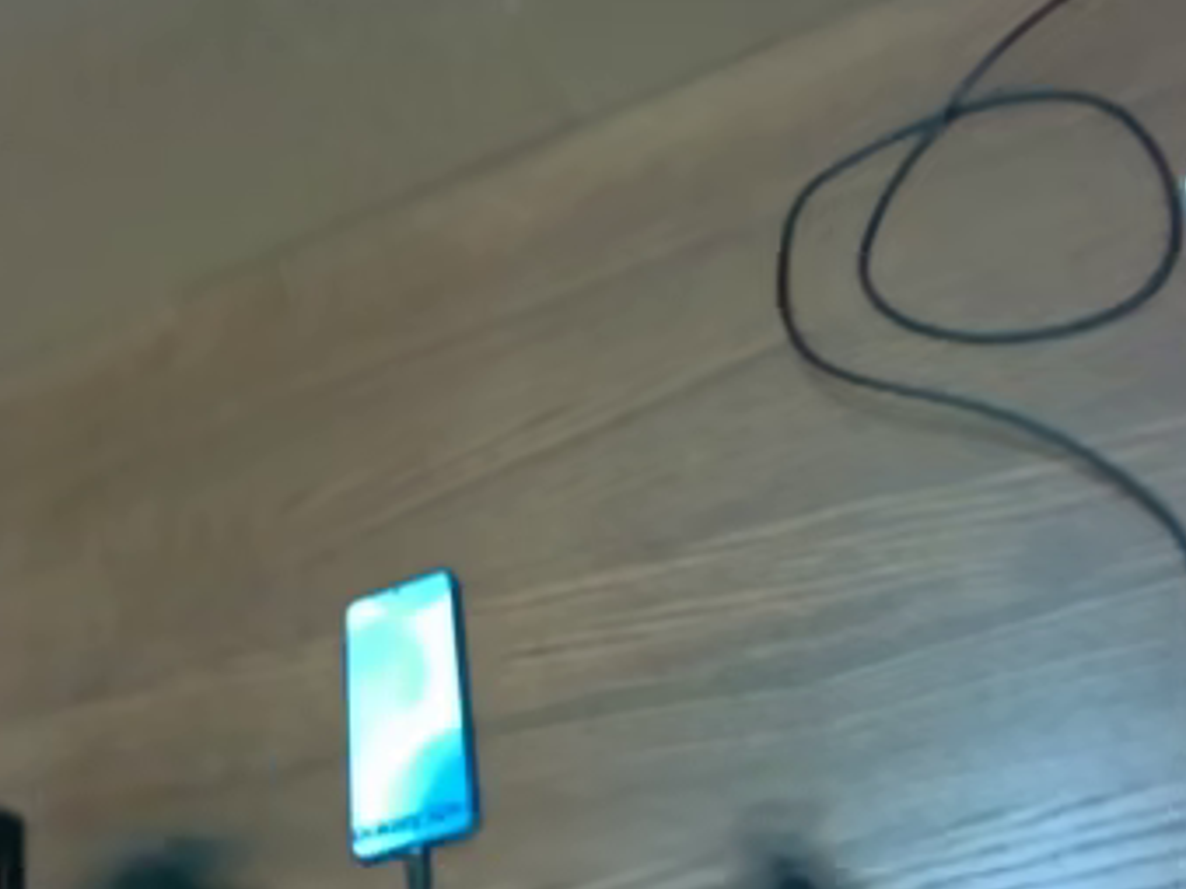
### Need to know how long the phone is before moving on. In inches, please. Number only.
6.1

